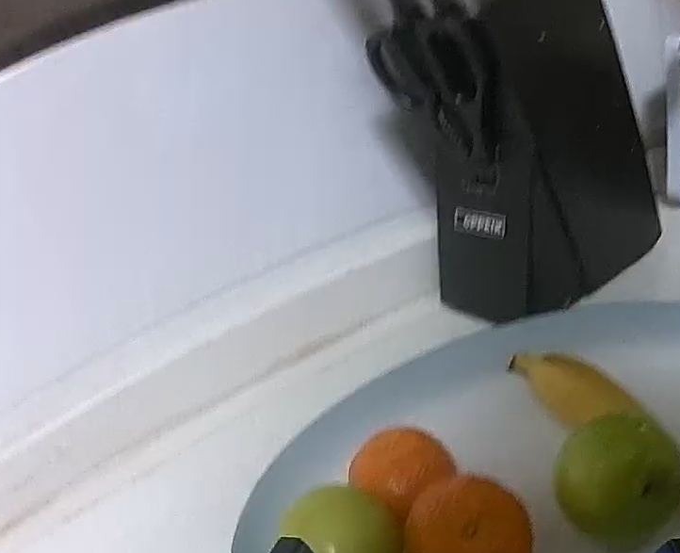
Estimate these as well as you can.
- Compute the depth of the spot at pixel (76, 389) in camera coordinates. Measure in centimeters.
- 33.9 centimeters.
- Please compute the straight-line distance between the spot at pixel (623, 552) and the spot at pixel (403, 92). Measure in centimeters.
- Close to 27.2 centimeters.
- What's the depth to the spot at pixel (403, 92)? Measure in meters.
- I'd estimate 0.333 meters.
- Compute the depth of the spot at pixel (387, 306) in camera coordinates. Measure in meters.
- The spot at pixel (387, 306) sits about 0.415 meters away.
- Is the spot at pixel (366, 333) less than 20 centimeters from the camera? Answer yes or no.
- No
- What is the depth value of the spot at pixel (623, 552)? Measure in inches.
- Its depth is about 7.3 inches.
